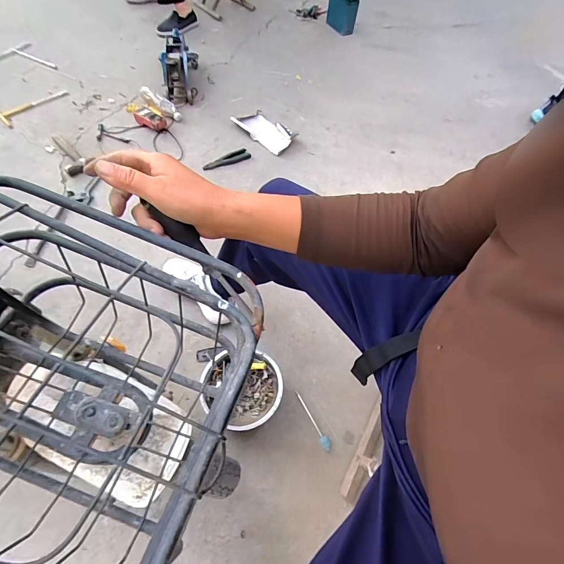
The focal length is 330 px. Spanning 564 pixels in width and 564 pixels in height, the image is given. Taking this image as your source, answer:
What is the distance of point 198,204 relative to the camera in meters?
0.311

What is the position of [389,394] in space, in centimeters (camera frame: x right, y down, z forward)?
(13.6, 14.2, 41.8)

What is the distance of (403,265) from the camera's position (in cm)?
37.2

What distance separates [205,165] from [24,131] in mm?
639

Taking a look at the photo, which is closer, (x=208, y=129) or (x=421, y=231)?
(x=421, y=231)

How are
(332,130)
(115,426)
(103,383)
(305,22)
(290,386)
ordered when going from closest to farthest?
1. (115,426)
2. (103,383)
3. (290,386)
4. (332,130)
5. (305,22)

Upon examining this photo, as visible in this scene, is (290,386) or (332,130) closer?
(290,386)

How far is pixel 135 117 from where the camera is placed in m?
1.194

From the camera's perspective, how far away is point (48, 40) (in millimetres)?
1349

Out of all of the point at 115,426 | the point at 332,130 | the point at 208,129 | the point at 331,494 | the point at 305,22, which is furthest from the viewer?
the point at 305,22

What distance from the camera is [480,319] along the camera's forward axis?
0.702ft

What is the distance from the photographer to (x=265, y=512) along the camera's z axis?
68.2 cm

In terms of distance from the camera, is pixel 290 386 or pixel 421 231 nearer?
pixel 421 231

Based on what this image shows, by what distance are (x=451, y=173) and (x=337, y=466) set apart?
3.918 feet

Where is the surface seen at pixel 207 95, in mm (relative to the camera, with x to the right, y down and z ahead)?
(-298, -741, 1318)

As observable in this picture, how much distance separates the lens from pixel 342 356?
2.883 ft

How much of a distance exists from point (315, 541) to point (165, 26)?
1867 millimetres

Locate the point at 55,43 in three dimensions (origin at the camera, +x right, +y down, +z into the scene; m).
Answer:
(-0.929, -0.976, 1.358)

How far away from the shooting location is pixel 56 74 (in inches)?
50.01

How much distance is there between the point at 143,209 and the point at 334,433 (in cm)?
66.1

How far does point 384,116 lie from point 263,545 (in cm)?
155.8

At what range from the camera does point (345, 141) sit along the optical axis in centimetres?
131.2

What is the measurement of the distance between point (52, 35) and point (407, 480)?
1.889 metres
